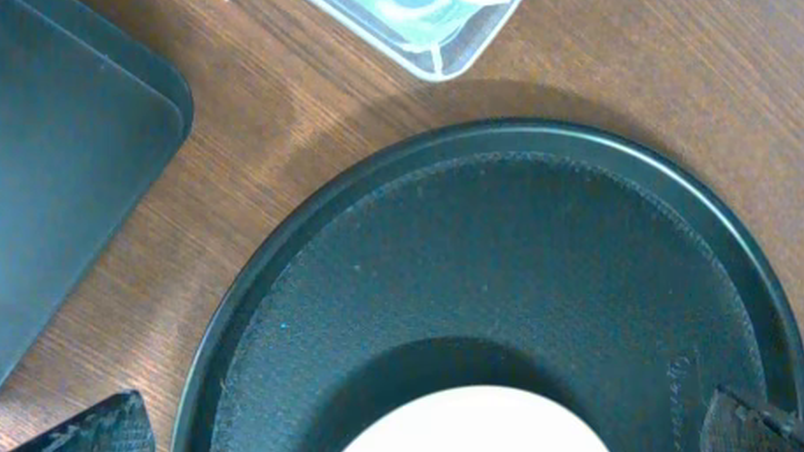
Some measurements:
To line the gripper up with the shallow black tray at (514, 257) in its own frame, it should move 5cm to the right and 9cm down.
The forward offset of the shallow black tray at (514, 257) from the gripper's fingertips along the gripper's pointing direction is 21cm.
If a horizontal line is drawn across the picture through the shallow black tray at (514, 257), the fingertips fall below it.
